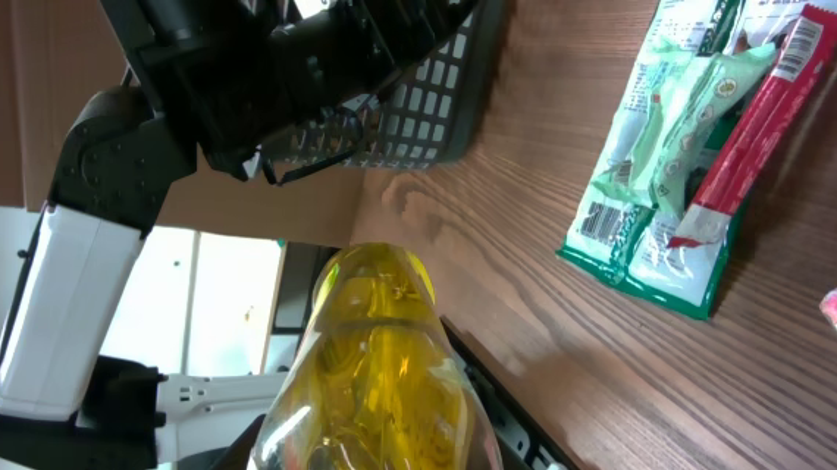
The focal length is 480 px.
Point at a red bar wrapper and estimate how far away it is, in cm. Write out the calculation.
Location: (817, 31)
Opposite edges: (739, 122), (776, 143)
Size in pixels = sqrt((776 - 739)**2 + (143 - 122)**2) = 43 px
Real size ~ 2.6 cm
Distance = focal length * real size / size in pixels = 480 * 2.6 / 43 = 29.0 cm
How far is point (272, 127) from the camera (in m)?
0.28
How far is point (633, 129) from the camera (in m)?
0.39
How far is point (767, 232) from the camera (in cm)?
31.0
